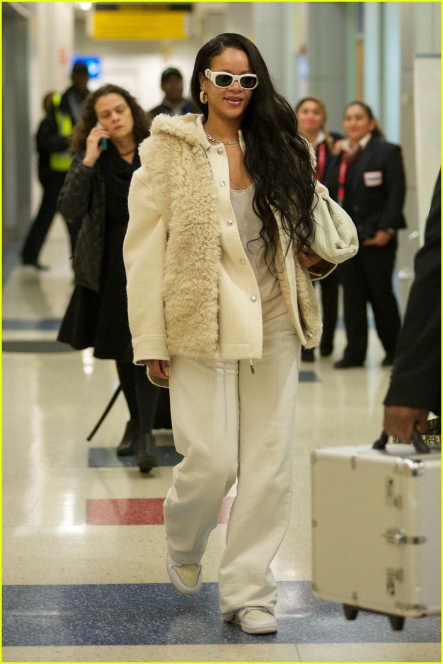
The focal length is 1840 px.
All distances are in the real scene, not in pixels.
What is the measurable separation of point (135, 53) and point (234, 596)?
6398cm

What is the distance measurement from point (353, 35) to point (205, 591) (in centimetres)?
2118

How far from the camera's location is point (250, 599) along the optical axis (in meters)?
5.87

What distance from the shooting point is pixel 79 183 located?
8.83m

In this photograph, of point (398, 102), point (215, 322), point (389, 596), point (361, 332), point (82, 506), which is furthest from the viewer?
point (398, 102)

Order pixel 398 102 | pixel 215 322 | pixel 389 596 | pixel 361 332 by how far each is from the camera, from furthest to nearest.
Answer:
pixel 398 102 > pixel 361 332 > pixel 215 322 > pixel 389 596

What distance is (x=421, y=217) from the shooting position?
1361 centimetres

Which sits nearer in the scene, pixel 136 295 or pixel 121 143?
pixel 136 295

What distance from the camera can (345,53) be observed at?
2677 centimetres

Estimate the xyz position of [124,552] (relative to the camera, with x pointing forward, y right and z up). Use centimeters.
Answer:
(726, -38, -87)

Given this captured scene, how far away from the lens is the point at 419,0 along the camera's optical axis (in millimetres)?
15034

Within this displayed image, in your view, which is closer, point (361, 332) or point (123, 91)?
point (123, 91)

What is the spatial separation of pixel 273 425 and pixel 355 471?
1488mm

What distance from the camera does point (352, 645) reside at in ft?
18.7

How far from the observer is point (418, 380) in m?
4.36

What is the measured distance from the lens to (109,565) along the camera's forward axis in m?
7.01

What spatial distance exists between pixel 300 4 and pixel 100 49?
127ft

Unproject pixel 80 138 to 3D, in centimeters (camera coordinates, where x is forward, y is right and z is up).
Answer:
(913, -70, 96)

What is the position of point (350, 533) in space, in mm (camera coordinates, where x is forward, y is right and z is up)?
(4431, 311, -486)

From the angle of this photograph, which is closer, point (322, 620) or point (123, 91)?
point (322, 620)

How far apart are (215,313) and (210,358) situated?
5.6 inches

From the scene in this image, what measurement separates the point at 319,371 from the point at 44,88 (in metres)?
27.2

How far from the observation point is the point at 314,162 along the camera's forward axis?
6019 mm
